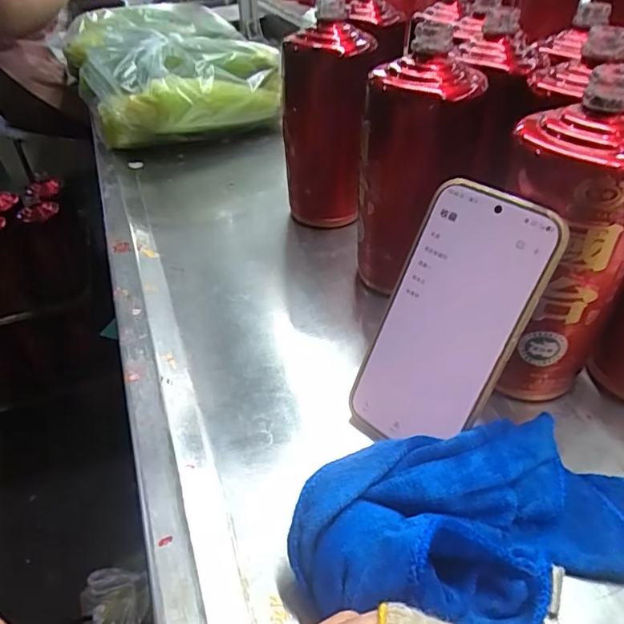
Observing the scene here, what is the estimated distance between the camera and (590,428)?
33.3 cm

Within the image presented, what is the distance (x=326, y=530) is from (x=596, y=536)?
0.140 metres

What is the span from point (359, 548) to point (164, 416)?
160mm

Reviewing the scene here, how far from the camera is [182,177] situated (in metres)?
0.645

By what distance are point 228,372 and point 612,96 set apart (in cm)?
28.4

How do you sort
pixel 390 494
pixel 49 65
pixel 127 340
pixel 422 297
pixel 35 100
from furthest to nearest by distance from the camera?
pixel 35 100, pixel 49 65, pixel 127 340, pixel 422 297, pixel 390 494

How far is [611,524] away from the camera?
0.268m

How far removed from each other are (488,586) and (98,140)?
69.0cm

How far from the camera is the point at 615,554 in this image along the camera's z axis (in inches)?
10.21

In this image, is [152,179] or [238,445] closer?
[238,445]

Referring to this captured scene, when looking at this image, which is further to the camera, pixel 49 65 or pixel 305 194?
pixel 49 65

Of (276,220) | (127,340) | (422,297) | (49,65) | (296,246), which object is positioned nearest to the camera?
(422,297)

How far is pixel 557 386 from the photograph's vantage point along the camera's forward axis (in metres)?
0.342

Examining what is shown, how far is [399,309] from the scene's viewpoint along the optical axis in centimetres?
31.5

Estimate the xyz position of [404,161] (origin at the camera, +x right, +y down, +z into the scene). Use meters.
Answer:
(0.070, -0.114, 0.397)

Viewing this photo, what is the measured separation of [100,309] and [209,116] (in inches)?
21.66

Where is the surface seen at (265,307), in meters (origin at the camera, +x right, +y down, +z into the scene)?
(-0.038, -0.004, 0.434)

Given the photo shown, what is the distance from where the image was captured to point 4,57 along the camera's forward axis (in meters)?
1.032

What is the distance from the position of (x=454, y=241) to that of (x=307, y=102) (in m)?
0.275

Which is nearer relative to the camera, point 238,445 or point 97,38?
point 238,445

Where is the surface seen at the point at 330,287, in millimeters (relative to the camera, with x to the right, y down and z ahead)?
(16, -21, 453)

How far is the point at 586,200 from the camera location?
25.1cm

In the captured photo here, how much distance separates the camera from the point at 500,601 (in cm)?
23.9
